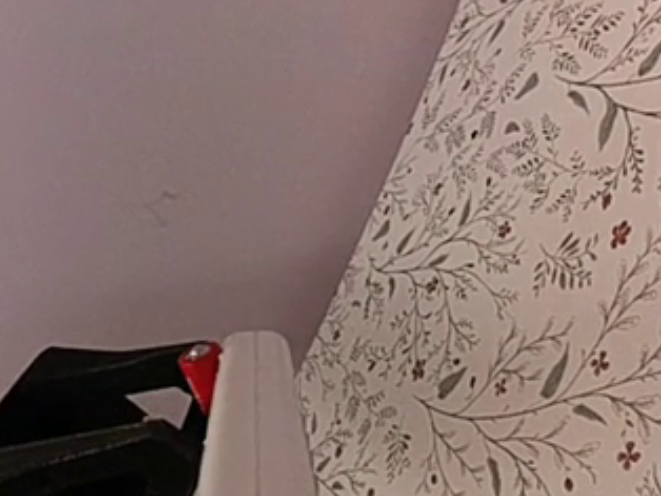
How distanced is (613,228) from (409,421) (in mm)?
217

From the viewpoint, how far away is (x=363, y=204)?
0.83 m

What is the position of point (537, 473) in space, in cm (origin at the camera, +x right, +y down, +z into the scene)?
(12.0, 13.0, 39.0)

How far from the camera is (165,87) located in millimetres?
747

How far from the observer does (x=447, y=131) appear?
68.9cm

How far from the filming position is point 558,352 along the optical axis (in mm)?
421

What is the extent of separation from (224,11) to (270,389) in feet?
2.30

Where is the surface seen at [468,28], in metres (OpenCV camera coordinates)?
(0.151, -0.231, 0.736)

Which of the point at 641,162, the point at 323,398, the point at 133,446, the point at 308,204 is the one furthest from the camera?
the point at 308,204

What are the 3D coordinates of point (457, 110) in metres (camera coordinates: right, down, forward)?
(0.125, -0.132, 0.687)

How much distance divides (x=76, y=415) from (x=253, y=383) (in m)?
0.10

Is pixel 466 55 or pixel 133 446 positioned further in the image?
pixel 466 55

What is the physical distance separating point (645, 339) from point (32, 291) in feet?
1.99

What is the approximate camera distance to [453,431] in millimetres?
479

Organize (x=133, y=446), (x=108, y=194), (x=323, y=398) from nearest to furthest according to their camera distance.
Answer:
(x=133, y=446) → (x=323, y=398) → (x=108, y=194)

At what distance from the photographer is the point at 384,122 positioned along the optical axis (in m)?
0.83

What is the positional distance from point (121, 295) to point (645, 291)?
55.3cm

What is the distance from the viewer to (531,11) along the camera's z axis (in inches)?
24.32

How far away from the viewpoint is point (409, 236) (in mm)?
672

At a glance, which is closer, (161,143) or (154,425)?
(154,425)

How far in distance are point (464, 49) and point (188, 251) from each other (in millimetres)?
367

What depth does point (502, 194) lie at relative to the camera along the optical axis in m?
0.55

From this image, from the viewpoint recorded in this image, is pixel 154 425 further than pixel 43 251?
No
